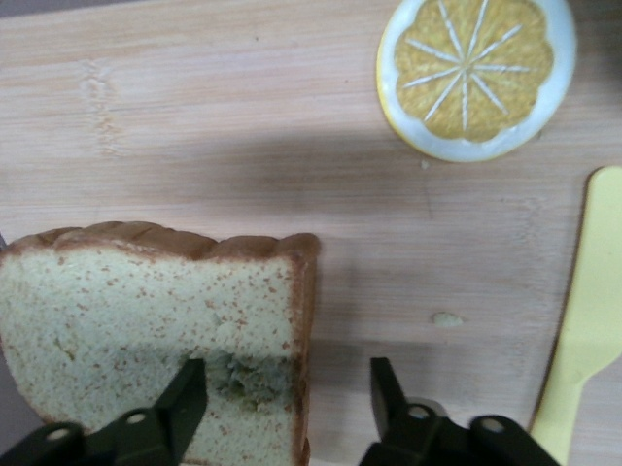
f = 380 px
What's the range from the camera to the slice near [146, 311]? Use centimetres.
15.3 centimetres
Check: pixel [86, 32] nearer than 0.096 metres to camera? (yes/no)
No
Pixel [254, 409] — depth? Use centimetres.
16.0 centimetres
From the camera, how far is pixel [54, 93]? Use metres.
0.148 metres
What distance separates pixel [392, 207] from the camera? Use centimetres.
13.9 centimetres
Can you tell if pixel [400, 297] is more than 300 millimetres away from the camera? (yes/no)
No
